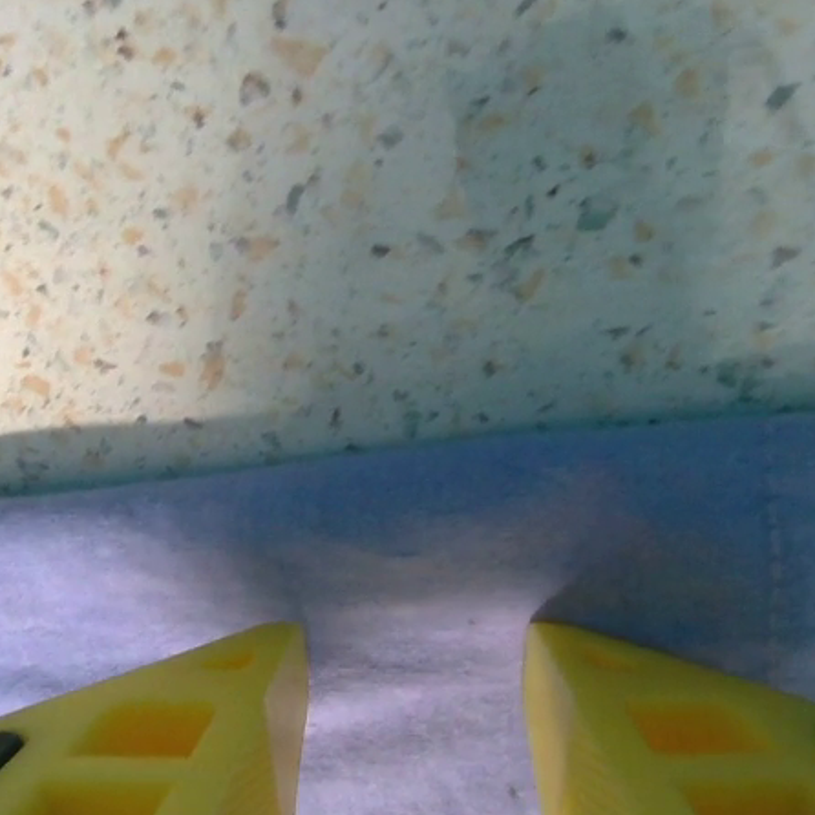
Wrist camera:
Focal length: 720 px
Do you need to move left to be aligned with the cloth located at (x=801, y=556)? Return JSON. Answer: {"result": false}
